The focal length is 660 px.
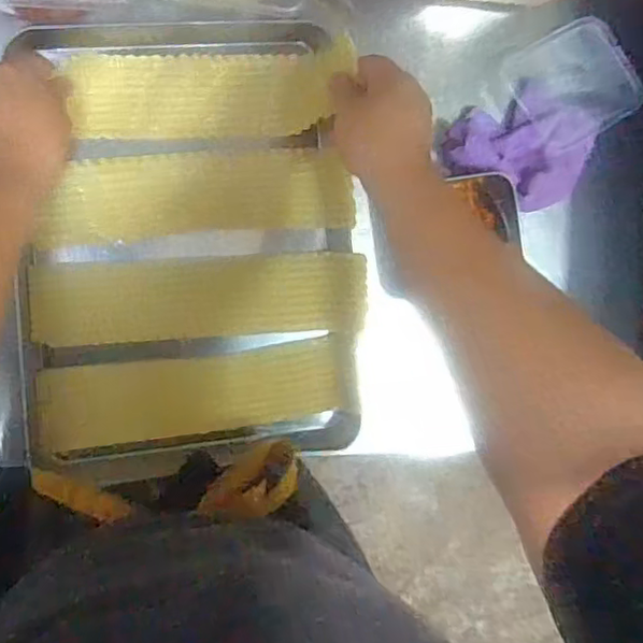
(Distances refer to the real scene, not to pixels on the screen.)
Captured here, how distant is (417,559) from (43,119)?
1.42 meters

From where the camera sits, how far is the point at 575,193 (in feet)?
2.34

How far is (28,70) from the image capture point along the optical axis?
17.12 inches

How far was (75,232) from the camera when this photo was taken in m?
0.56

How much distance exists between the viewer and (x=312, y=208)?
2.063 ft

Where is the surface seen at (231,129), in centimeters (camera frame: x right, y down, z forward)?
(-8.4, -18.0, 58.9)

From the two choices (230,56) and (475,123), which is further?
(475,123)

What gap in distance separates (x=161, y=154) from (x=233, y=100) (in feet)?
0.28

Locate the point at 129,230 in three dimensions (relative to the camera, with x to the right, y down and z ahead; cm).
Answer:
(-17.7, -8.4, 58.0)

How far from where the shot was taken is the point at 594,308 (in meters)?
0.75

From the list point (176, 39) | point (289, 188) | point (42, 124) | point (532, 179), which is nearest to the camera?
point (42, 124)

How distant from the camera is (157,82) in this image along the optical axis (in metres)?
0.56

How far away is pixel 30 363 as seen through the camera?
21.87 inches

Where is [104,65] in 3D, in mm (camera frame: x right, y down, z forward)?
(-190, -226, 529)

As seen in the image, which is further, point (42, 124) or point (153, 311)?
point (153, 311)

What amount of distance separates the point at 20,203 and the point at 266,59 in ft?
0.92

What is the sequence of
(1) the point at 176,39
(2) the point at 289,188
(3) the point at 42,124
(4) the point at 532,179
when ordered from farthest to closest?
(4) the point at 532,179
(2) the point at 289,188
(1) the point at 176,39
(3) the point at 42,124

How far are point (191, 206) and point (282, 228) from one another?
0.09 meters

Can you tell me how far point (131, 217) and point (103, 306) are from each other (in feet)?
0.28

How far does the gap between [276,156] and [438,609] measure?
4.247 feet

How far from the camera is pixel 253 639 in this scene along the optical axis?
318 mm

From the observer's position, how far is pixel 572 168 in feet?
2.29

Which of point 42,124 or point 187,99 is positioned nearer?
point 42,124
